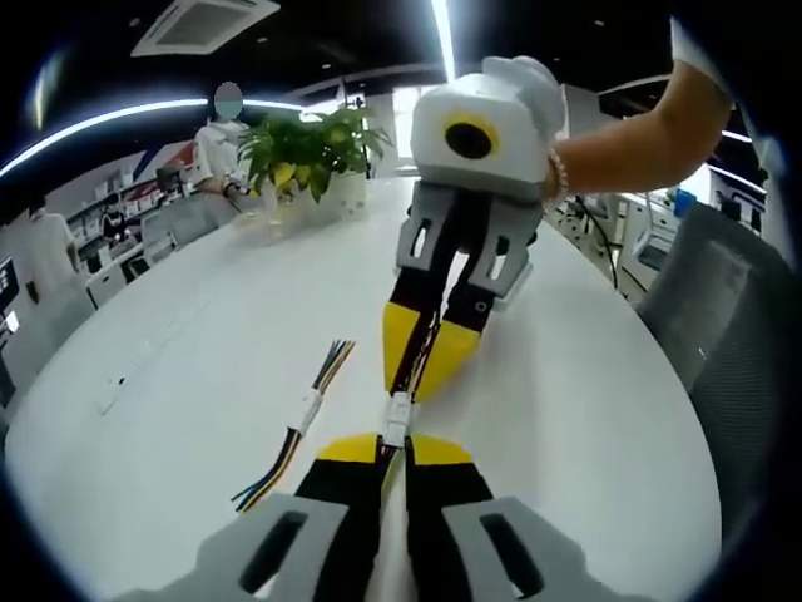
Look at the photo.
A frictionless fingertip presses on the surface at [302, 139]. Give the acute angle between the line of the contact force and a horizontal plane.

10°.

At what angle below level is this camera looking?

31°.

